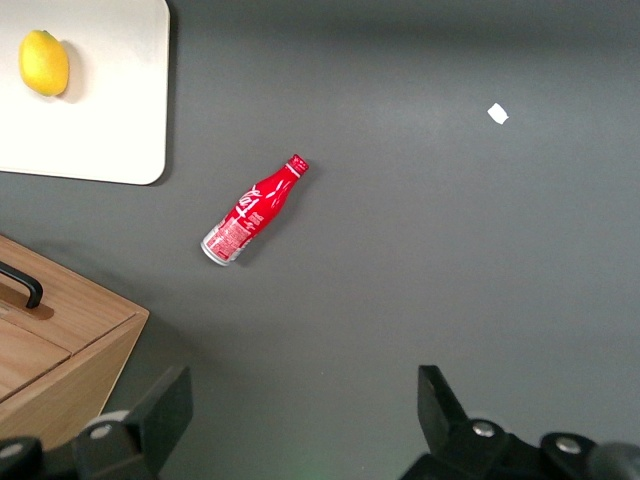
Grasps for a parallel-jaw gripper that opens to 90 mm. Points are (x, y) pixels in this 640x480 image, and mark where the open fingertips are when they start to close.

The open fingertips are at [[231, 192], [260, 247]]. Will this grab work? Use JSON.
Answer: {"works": true}

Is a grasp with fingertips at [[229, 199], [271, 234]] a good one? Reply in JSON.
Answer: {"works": true}

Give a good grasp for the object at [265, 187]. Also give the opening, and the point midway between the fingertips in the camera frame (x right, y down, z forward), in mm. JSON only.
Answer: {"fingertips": [[240, 190], [277, 225]], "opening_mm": 72, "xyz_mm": [-94, -46, 551]}

